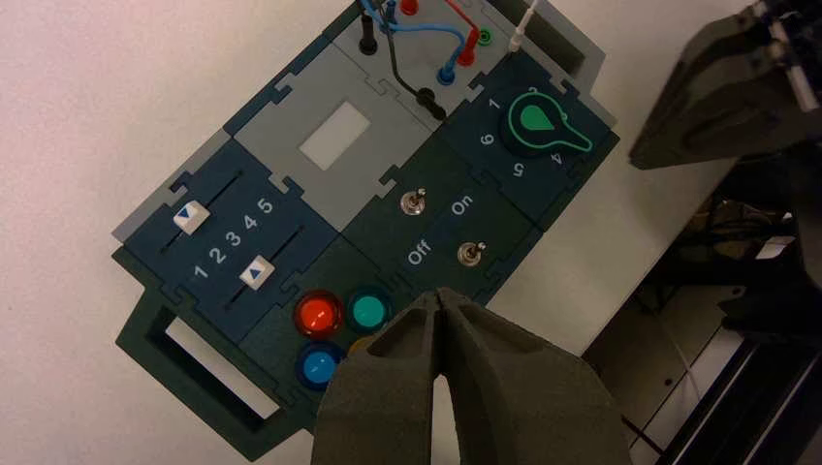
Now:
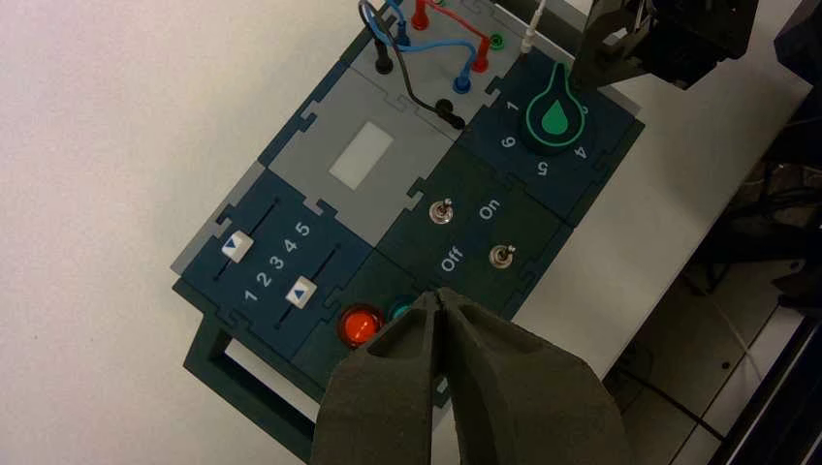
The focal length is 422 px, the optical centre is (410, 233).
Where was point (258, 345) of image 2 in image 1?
[204, 326]
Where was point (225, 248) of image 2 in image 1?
[177, 218]
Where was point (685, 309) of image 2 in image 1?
[634, 326]
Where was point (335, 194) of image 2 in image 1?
[304, 172]
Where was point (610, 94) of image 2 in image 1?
[588, 103]
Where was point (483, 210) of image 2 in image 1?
[455, 205]
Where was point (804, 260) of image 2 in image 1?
[744, 287]
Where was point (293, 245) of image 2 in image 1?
[253, 222]
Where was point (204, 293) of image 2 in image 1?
[148, 264]
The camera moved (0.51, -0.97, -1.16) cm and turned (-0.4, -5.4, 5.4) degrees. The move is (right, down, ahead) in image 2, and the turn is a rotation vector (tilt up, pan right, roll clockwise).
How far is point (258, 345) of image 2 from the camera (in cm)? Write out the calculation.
In image 1: (204, 326)
Lens distortion: small
Without the rotation = (204, 326) rotated by (0.4, 5.4, -5.4) degrees = (260, 336)
Disparity in y = 336 - 345 = -9 px, too small to triangulate
Depth by eye ≈ 29.7 cm
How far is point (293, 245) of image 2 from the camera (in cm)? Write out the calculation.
In image 1: (253, 222)
Lens distortion: small
Without the rotation = (253, 222) rotated by (0.4, 5.4, -5.4) degrees = (296, 232)
Disparity in y = 232 - 245 = -13 px
Pixels from centre = 232 - 233 = -1 px
Depth = (focal length × move down - pixels from centre × move ahead) / disparity = (422 × (-0.97) - (-1) × (-1.16)) / (-13) = (-409.34 - 1.16) / (-13) = -410.5 / (-13) = 31.6 cm
